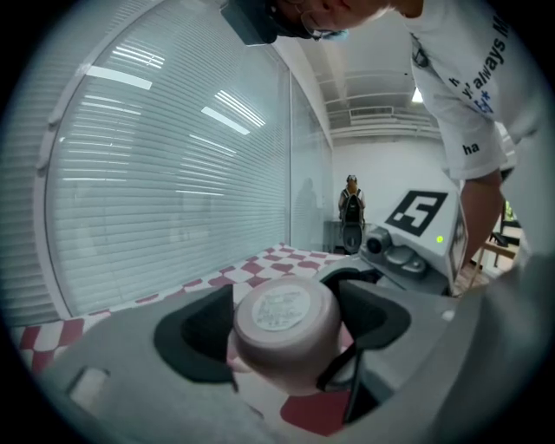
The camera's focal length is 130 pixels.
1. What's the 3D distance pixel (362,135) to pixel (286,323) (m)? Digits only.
3.962
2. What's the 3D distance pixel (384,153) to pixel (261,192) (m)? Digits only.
3.838
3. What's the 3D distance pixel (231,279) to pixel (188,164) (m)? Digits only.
0.403
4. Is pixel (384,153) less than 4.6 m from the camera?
Yes.
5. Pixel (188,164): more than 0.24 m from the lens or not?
Yes.
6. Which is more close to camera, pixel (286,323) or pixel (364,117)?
pixel (286,323)
